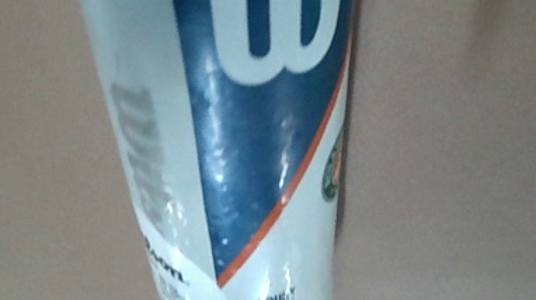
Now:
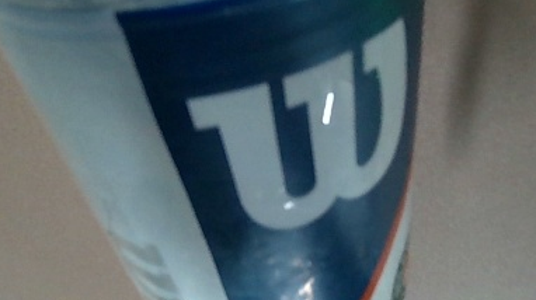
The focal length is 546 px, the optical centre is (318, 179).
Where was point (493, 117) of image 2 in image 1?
[422, 73]
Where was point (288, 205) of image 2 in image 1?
[249, 63]
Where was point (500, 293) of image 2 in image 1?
[423, 245]
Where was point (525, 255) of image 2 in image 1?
[445, 208]
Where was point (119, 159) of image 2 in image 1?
[136, 10]
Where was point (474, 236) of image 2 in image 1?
[403, 184]
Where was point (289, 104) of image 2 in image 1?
out of view
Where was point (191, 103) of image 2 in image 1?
out of view
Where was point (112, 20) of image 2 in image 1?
out of view
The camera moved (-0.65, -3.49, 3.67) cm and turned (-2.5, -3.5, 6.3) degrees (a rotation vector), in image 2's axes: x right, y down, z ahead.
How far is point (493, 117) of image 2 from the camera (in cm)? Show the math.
Match in image 1: (422, 73)
Lens distortion: small
Without the rotation = (422, 73) rotated by (2.5, 3.5, -6.3) degrees = (444, 34)
Parallax in y = 34 − 117 = -83 px
Pixels from centre = 34 − 179 = -145 px
Depth = (focal length × move down − pixels from centre × move ahead) ÷ parallax = (546 × (-3.49) − (-145) × 3.67) ÷ (-83) = (-1905.54 − (-532.15)) ÷ (-83) = -1373.39 ÷ (-83) = 16.5 cm
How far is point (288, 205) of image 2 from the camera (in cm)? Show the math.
Match in image 1: (249, 63)
Lens distortion: small
Without the rotation = (249, 63) rotated by (2.5, 3.5, -6.3) degrees = (268, 45)
Parallax in y = 45 − 205 = -160 px
Pixels from centre = 45 − 179 = -134 px
Depth = (focal length × move down − pixels from centre × move ahead) ÷ parallax = (546 × (-3.49) − (-134) × 3.67) ÷ (-160) = (-1905.54 − (-491.78)) ÷ (-160) = -1413.76 ÷ (-160) = 8.8 cm
